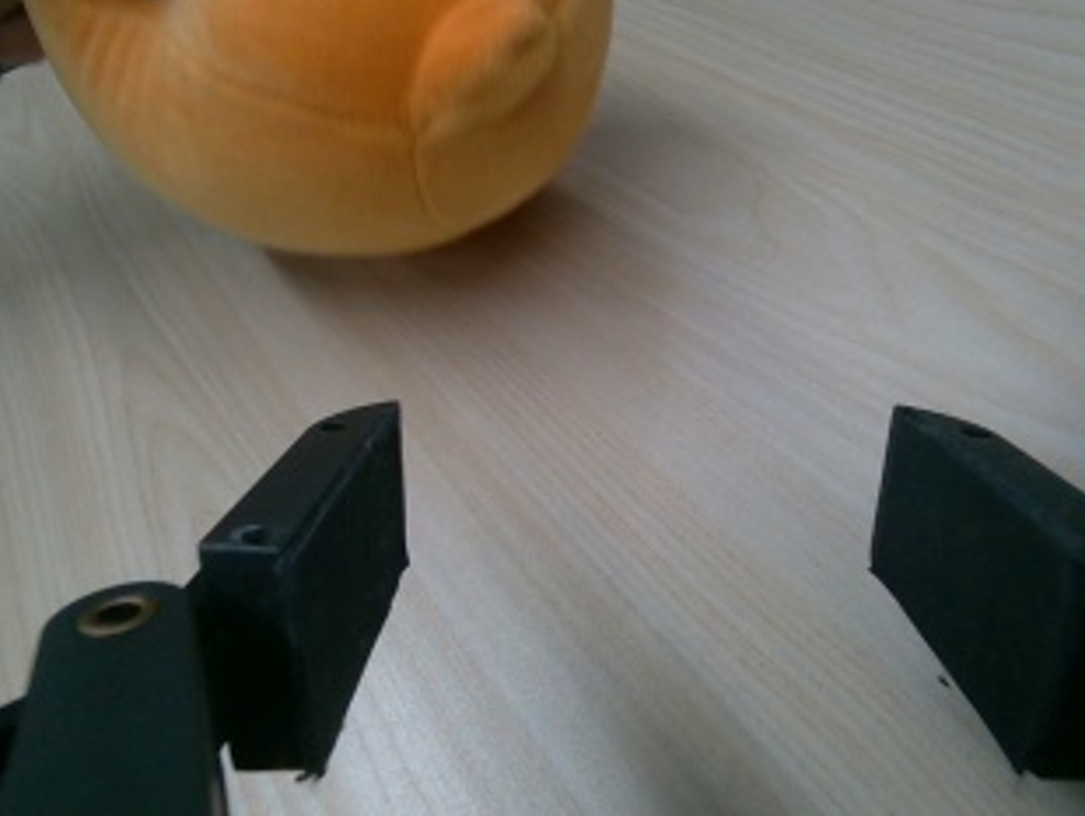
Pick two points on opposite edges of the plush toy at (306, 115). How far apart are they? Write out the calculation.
Real size ≈ 12.3 cm
Opposite edges: (85, 115), (586, 115)
Apparent size = 586 - 85 = 501 px
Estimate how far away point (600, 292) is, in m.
0.216
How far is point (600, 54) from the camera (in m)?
0.194
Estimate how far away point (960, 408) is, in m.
0.167
